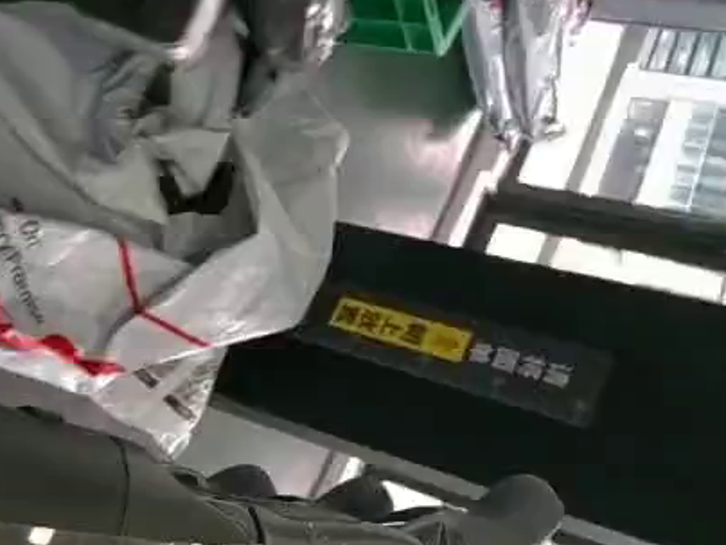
| point [690, 439] z-depth | 0.404 m. |
| nearest pick (point [633, 475], point [311, 319]) | Point [633, 475]. |
| measured distance point [678, 432] to point [311, 319] | 0.233 m. |
| sensor-to-point [716, 389] distance | 0.414 m. |
| point [678, 432] depth | 0.408 m. |
| point [633, 475] to point [716, 389] dist | 0.066 m. |
